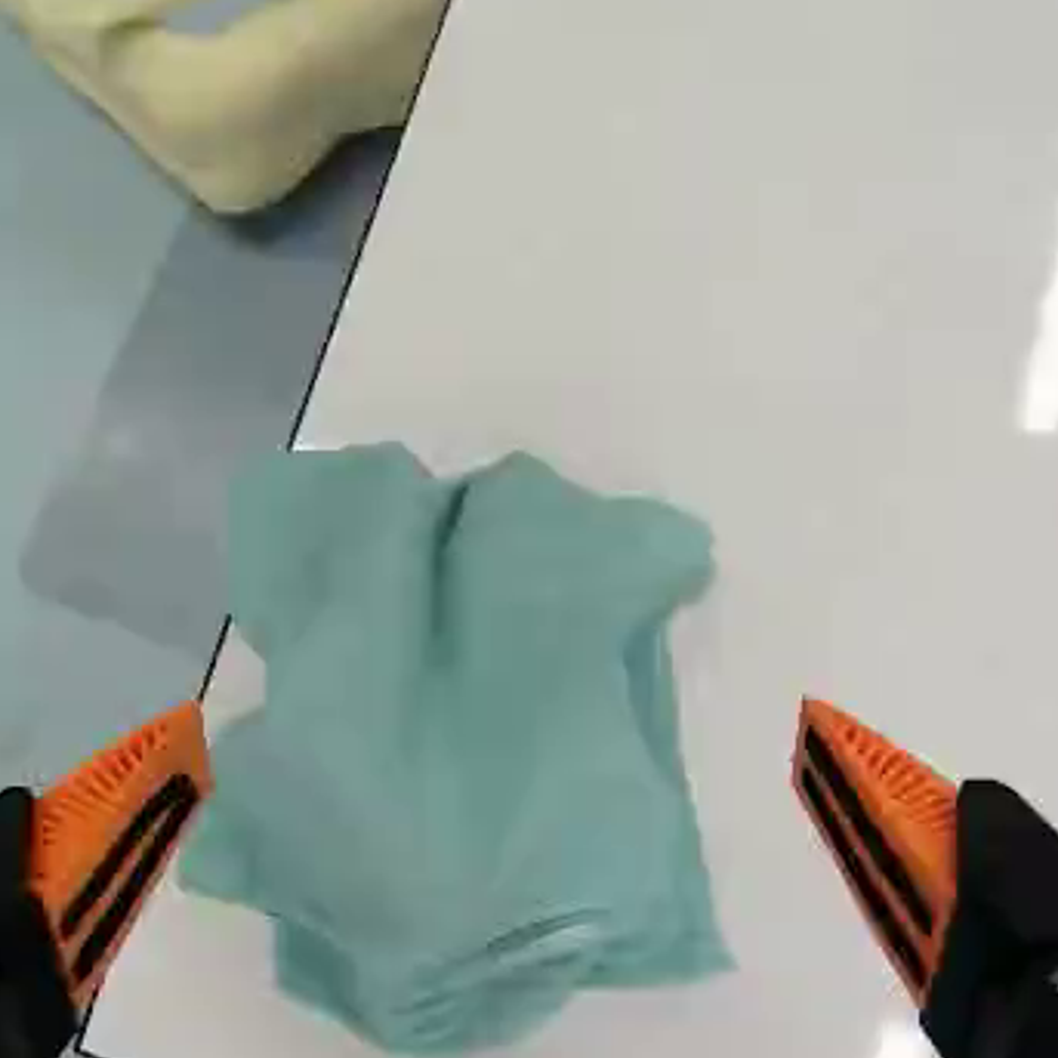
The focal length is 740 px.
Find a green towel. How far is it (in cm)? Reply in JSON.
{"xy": [451, 806], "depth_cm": 23.8}
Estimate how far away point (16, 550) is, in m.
1.085
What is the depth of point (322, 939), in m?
0.251
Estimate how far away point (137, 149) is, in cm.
119.6
